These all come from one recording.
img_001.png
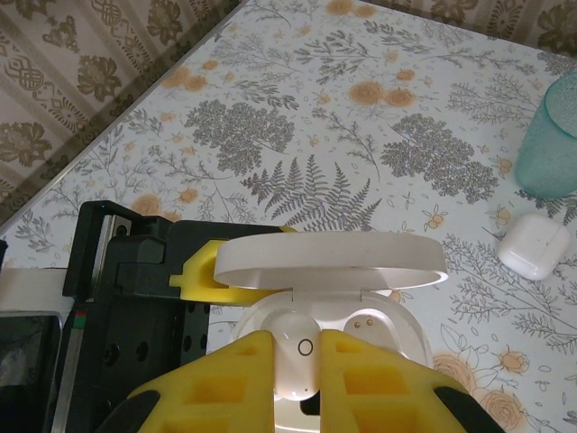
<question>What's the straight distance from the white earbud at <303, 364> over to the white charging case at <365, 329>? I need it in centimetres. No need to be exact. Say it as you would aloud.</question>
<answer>Two centimetres</answer>
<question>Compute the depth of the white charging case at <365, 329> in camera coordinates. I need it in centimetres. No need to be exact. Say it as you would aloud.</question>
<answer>Ten centimetres</answer>
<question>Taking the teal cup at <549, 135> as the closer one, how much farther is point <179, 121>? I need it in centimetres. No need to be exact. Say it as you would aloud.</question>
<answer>Twenty centimetres</answer>
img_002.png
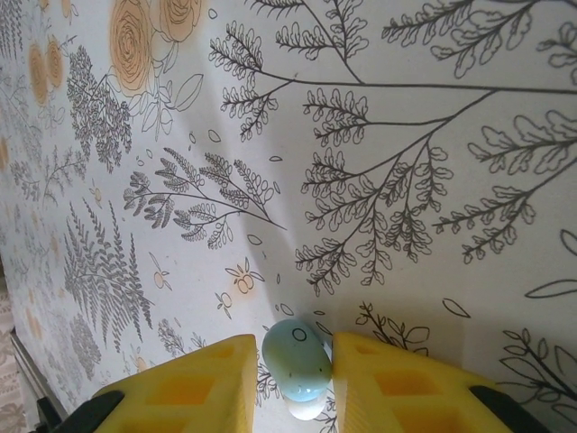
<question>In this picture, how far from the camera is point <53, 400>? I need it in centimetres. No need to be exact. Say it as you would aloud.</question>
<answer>Forty-one centimetres</answer>
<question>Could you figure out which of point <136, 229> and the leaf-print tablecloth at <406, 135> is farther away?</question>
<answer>Point <136, 229></answer>
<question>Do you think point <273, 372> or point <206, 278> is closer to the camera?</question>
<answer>Point <273, 372></answer>
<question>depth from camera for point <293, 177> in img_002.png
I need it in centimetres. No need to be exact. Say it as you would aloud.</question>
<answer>Ten centimetres</answer>
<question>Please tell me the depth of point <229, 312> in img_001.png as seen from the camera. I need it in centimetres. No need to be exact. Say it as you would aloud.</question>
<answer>Thirty-four centimetres</answer>
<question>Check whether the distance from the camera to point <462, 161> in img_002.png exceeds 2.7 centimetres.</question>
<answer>Yes</answer>
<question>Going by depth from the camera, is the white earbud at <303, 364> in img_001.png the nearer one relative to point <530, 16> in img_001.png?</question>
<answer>Yes</answer>
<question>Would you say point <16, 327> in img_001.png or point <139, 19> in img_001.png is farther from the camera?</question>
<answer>Point <139, 19> in img_001.png</answer>
